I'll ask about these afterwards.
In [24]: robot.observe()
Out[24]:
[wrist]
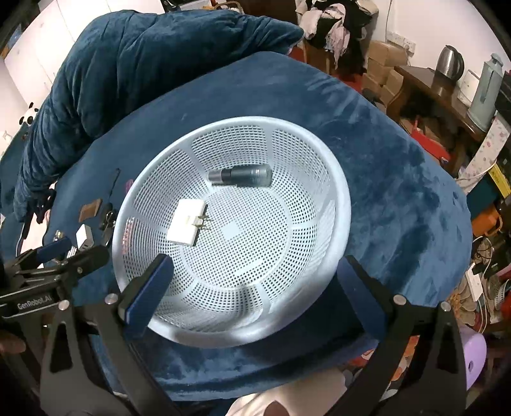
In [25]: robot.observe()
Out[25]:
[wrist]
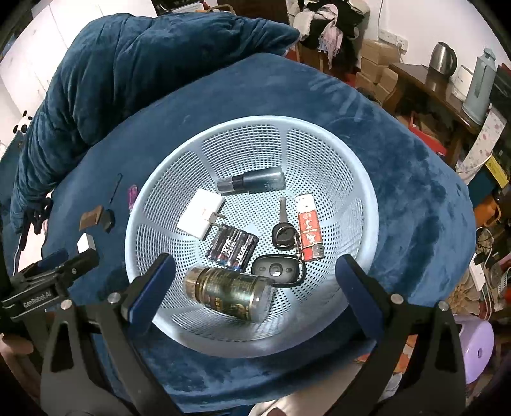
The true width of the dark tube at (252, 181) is 3 centimeters.
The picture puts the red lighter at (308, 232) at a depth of 21 centimeters.
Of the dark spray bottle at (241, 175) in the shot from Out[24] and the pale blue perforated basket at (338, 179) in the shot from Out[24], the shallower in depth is the pale blue perforated basket.
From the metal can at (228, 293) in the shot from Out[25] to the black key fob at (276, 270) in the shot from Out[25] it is 6 centimeters.
